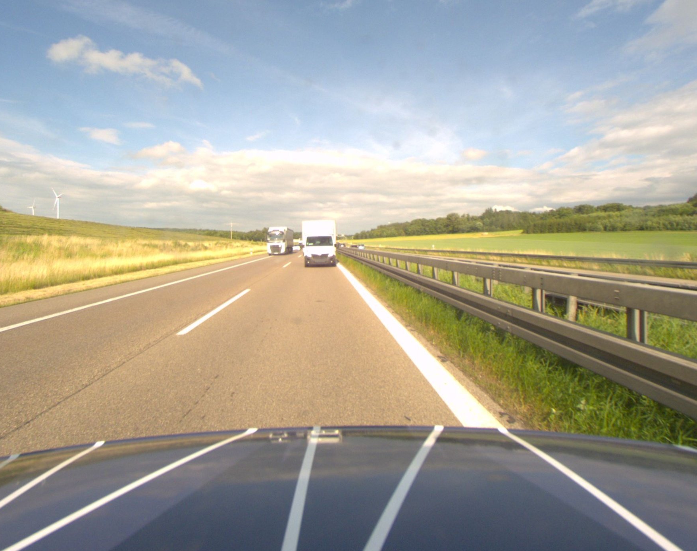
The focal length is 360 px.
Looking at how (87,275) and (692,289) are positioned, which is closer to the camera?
(692,289)

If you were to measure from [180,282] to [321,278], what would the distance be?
6588 mm

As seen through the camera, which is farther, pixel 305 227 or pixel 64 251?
pixel 64 251

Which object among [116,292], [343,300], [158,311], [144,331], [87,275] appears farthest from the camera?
[87,275]

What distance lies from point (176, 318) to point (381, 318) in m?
4.71

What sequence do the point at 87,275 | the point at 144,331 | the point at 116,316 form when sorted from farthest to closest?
1. the point at 87,275
2. the point at 116,316
3. the point at 144,331

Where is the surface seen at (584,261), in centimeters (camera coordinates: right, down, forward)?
(1417, -92, 2342)

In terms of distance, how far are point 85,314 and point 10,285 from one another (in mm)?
8851

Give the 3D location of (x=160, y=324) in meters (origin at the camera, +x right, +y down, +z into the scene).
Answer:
(-4.07, 1.05, 7.51)

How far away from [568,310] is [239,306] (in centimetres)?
782

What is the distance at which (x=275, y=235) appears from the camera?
50.6 meters

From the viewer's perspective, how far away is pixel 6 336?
6840 millimetres

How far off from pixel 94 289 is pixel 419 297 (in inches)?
527

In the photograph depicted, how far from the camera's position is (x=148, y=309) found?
9.43m

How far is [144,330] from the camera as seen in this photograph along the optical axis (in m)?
7.04

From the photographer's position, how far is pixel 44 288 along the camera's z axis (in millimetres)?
14937

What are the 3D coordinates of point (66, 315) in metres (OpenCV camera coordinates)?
(-7.38, 1.04, 8.86)

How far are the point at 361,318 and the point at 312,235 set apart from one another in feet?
54.0

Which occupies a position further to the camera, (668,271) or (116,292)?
(668,271)

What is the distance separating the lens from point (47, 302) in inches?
443

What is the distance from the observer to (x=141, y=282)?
1722cm

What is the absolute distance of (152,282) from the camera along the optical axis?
16602mm

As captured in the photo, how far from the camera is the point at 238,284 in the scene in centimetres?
1476
